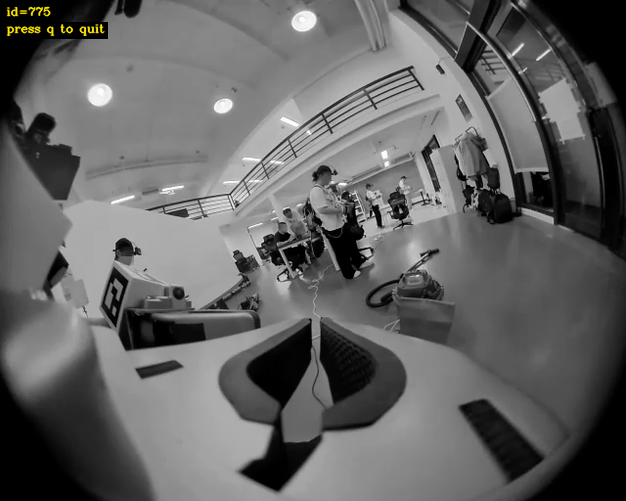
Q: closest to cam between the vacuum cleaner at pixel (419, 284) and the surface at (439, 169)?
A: The vacuum cleaner at pixel (419, 284)
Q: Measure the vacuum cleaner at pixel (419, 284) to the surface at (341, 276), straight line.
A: Around 163 centimeters
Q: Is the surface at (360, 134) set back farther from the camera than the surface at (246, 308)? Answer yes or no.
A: Yes
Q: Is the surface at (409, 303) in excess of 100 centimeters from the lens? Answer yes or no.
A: No
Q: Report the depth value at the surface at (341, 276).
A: Around 233 centimeters
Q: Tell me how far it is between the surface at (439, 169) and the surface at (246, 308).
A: Around 559 centimeters
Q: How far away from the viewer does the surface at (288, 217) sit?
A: Around 324 centimeters
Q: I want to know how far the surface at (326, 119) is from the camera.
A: Around 339 centimeters
